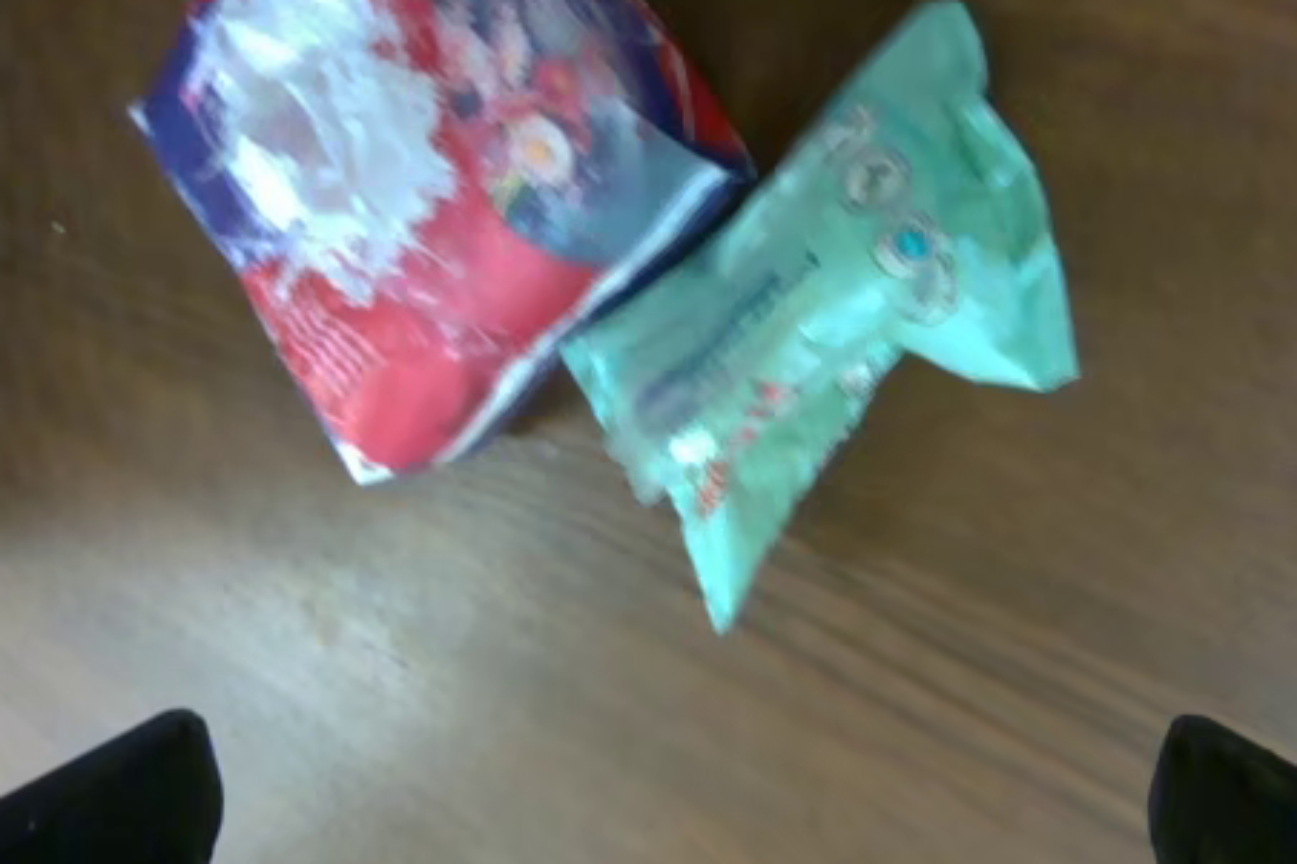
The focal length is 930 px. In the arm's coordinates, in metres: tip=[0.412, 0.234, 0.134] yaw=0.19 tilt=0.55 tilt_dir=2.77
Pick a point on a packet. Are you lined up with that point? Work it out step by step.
Packet: pixel (885, 256)
Spot straight below the gripper: (952, 501)
Offset right in the picture ~ -0.005 m
Offset up in the picture ~ 0.055 m
Picture right, in the arm's axes = (cos(yaw), sin(yaw)) = (cos(0.19), sin(0.19)) = (0.982, 0.189)
Picture up, in the arm's axes = (-sin(yaw), cos(yaw)) = (-0.189, 0.982)
Move = offset right * picture right + offset up * picture up = -0.005 * (0.982, 0.189) + 0.055 * (-0.189, 0.982) = (-0.015, 0.053) m
New position = tip + move = (0.412, 0.234) + (-0.015, 0.053) = (0.397, 0.287) m
Length of the move = sqrt((-0.015)**2 + 0.053**2) = 0.055 m
Lined up (within 0.02 m)? 0.055 >= 0.02, so no
